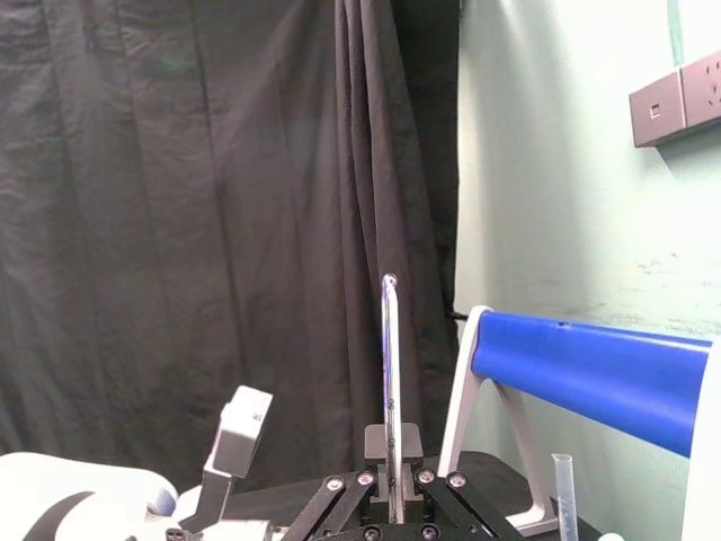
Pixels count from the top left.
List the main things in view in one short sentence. There is a dark curtain, a pale wall with sockets, a blue and white stand, a clear tube, a glass rod held by a gripper, and part of a white robot arm.
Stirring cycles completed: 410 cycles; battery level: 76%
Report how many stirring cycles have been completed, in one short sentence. 410 stirring cycles have been completed.
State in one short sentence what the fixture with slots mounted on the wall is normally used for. It is normally used for plugging in electrical devices to supply them with power.
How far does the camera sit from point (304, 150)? 116.5 centimeters.
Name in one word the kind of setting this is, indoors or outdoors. Indoors
